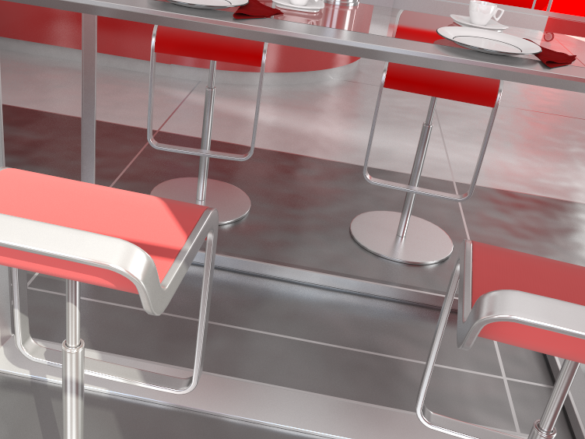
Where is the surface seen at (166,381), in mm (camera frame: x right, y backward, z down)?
(-263, -1442, 338)

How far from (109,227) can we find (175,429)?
32.2 inches

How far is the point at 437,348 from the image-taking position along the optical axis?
1363 millimetres

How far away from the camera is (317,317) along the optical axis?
223 centimetres

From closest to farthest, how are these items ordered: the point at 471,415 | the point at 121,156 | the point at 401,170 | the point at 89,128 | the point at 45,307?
the point at 471,415 → the point at 45,307 → the point at 89,128 → the point at 121,156 → the point at 401,170

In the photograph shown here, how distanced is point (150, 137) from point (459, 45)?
4.60 feet

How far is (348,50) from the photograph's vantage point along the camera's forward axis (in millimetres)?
1370

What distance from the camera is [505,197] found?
131 inches

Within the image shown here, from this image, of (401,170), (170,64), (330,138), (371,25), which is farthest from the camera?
(170,64)

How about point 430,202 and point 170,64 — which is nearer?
point 430,202

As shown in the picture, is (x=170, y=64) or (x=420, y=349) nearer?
(x=420, y=349)

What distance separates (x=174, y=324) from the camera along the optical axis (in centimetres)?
209

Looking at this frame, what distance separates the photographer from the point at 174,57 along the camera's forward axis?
13.8ft

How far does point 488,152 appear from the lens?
152 inches

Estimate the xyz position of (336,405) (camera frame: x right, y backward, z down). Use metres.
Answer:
(0.11, -1.82, 0.49)

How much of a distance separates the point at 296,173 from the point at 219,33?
1.84 metres

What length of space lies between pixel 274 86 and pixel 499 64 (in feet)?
10.5

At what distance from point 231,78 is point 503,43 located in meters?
3.01

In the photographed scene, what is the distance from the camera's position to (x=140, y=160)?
10.2ft

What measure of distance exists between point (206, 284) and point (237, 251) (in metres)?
1.23

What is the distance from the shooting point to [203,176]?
9.10ft

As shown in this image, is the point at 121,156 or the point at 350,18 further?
the point at 121,156

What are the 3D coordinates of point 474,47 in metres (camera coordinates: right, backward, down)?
(0.36, -1.36, -0.34)
